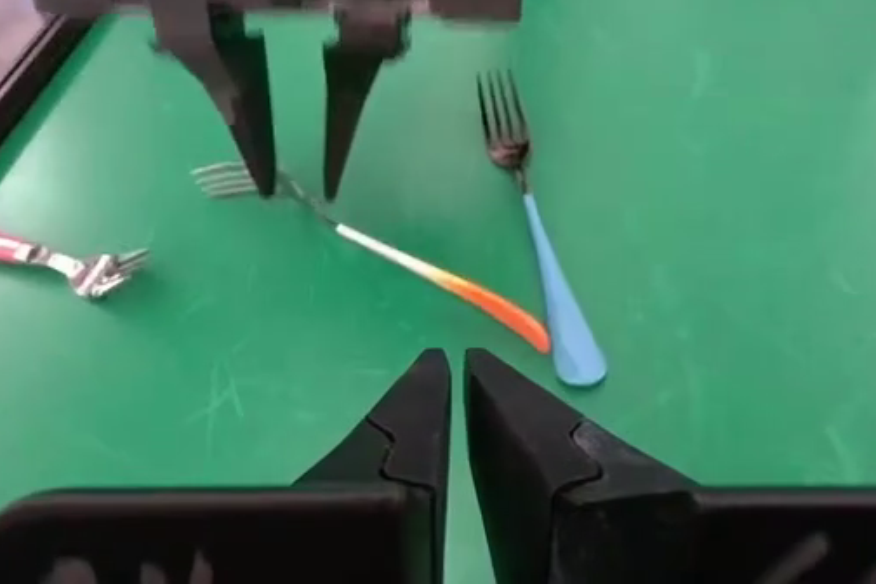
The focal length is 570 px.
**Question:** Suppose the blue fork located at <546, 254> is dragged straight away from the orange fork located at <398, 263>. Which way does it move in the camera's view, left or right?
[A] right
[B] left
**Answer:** A

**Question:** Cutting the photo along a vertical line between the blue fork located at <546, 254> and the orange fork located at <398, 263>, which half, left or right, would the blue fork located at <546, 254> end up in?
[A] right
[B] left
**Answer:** A

